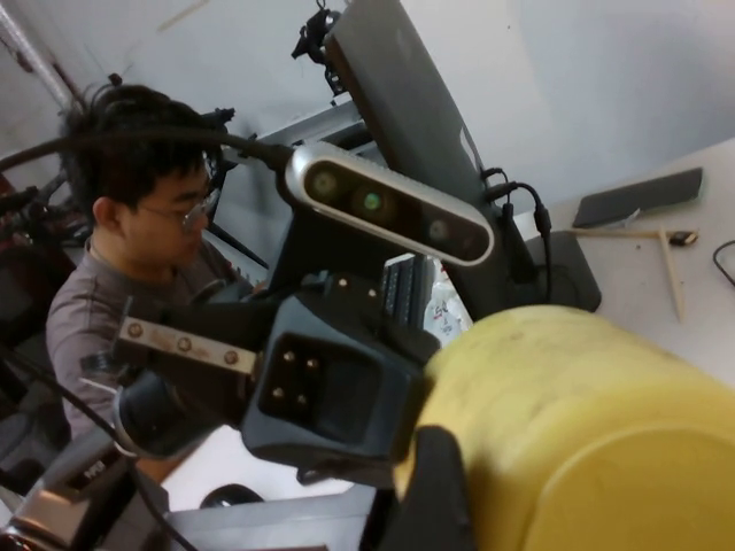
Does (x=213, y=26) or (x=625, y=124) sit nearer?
(x=625, y=124)

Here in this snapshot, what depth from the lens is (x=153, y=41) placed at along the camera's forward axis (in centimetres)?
171.4

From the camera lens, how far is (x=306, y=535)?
433 mm

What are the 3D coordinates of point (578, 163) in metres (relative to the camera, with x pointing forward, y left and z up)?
(1.326, -0.404, 0.241)

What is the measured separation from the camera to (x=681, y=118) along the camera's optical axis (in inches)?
47.60

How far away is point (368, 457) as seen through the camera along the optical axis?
16.5cm

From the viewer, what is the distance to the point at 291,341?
19.6cm

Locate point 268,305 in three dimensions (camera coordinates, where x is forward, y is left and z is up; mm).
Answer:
(234, 33, -5)

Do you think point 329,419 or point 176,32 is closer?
point 329,419

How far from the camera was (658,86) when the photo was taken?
1191mm

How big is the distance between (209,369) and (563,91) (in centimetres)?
117.1

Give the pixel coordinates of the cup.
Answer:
[574, 426]

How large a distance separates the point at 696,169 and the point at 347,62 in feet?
2.002

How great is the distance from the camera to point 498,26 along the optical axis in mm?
1221

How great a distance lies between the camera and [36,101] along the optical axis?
6.662 feet

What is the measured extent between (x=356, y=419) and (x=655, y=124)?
1219mm

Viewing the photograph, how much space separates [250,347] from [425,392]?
0.081 meters

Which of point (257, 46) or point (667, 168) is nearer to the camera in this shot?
point (667, 168)
